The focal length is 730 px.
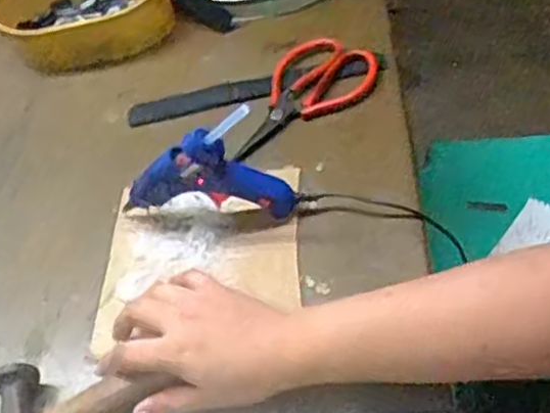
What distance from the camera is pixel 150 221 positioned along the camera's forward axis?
2.051ft

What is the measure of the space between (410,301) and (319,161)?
0.685 feet

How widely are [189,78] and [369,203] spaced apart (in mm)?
315

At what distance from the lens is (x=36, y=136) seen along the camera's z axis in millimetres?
755

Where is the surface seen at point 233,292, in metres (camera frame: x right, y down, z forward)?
(-0.028, 0.060, 0.516)

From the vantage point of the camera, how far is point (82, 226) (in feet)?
2.124

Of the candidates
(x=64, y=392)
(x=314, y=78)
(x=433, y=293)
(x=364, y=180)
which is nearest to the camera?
(x=433, y=293)

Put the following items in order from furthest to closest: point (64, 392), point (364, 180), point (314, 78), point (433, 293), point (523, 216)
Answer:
1. point (523, 216)
2. point (314, 78)
3. point (364, 180)
4. point (64, 392)
5. point (433, 293)

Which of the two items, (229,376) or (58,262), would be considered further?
(58,262)

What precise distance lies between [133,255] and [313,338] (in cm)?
19.6

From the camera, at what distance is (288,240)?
0.590 m

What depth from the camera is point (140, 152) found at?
27.79 inches

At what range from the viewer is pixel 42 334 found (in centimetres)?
58.2

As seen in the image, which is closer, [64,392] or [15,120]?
[64,392]

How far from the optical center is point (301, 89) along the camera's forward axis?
716 mm

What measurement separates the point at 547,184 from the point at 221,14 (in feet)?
1.587

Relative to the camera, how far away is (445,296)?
46.3 cm

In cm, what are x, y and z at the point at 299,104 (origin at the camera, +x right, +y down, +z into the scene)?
(2.4, -9.8, 70.1)

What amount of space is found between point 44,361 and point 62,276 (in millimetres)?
80

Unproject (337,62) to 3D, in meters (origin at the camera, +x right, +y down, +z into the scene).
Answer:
(0.063, -0.142, 0.716)

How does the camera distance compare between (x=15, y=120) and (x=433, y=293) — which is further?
(x=15, y=120)

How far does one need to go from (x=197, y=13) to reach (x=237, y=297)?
0.410m

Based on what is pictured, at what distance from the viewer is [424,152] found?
99.7 cm
